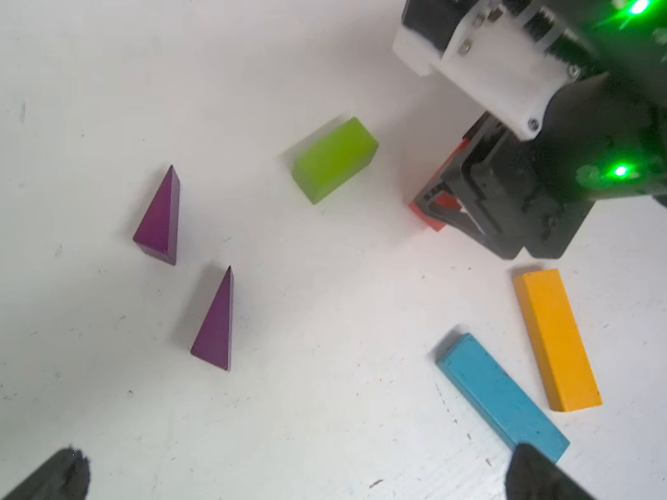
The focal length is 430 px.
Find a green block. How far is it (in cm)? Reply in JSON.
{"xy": [336, 158], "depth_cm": 31.8}
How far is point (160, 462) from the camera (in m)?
0.273
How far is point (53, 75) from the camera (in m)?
0.360
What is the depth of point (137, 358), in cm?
29.2
